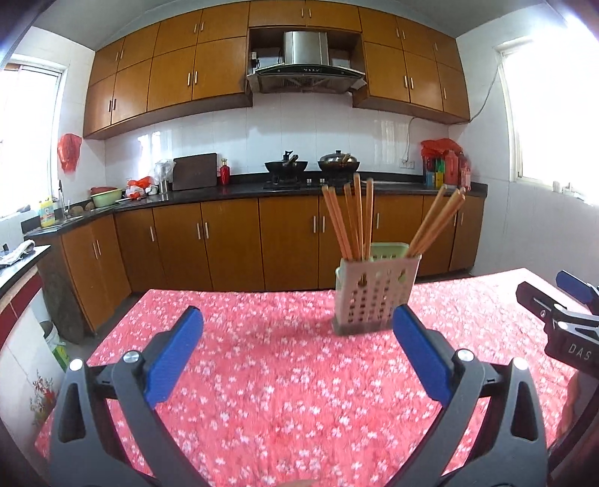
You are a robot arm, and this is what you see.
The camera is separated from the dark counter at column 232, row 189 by one hundred fifty-four centimetres.
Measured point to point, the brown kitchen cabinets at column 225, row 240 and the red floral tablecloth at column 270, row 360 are one hundred twenty-four centimetres apart.
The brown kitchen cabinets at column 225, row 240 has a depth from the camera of one hundred forty-seven centimetres.
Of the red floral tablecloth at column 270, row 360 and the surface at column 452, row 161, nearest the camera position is the red floral tablecloth at column 270, row 360.
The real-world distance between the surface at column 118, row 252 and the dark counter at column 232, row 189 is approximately one hundred four centimetres.
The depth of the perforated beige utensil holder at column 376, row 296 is thirty-five centimetres.
